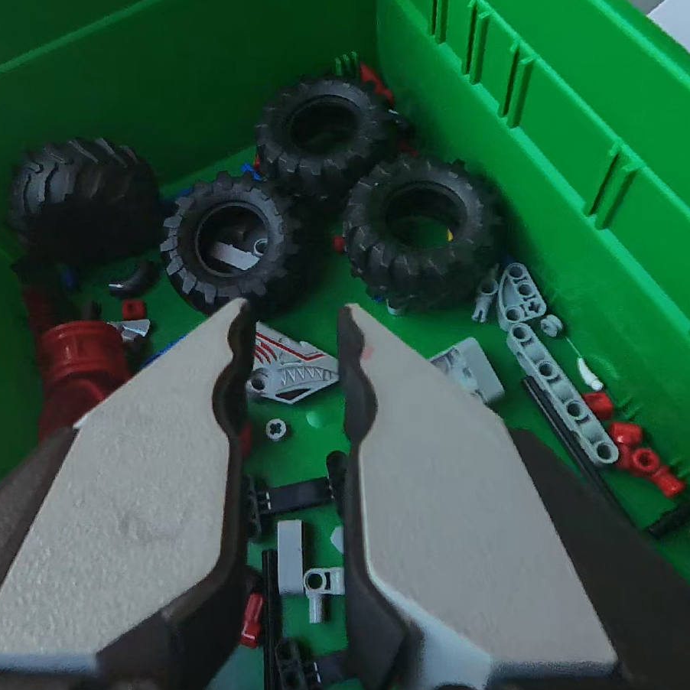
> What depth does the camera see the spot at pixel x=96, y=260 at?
The z-distance from the camera to the spot at pixel x=96, y=260 is 252mm.
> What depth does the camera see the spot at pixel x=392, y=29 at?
The z-distance from the camera to the spot at pixel x=392, y=29 is 253mm.
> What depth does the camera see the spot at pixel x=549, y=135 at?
The z-distance from the camera to the spot at pixel x=549, y=135 is 194mm.
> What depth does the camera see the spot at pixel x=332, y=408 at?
The z-distance from the camera to the spot at pixel x=332, y=408 is 222mm.
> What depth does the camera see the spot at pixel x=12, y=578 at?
The z-distance from the camera to the spot at pixel x=12, y=578 is 68mm.
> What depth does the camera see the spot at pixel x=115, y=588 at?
The z-distance from the camera to the spot at pixel x=115, y=588 is 68mm.
